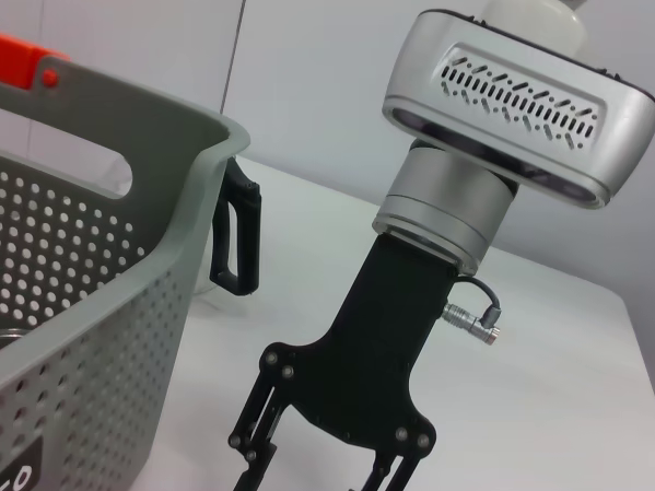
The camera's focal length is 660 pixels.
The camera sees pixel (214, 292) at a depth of 575 mm.
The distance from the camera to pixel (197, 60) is 829 mm.
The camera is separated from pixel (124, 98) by 340 mm.
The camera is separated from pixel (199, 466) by 385 mm.
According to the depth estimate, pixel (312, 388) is 296 mm from the camera.
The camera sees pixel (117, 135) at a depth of 347 mm.
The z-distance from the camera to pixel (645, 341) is 919 mm.
